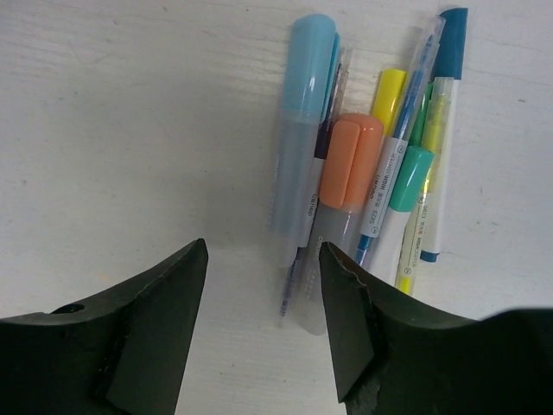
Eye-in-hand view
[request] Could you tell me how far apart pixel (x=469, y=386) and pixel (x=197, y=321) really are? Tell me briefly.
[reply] Estimated: 0.184 metres.
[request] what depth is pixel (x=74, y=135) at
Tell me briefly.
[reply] The camera is 0.176 metres from pixel (x=74, y=135).
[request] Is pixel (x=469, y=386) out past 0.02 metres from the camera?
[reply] Yes
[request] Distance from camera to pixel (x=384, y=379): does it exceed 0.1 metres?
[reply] No
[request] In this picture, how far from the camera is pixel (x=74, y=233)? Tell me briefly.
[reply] About 0.192 metres.
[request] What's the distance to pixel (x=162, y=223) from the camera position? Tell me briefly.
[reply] Close to 0.189 metres.
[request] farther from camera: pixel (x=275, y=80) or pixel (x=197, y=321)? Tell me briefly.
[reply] I'd go with pixel (x=197, y=321).
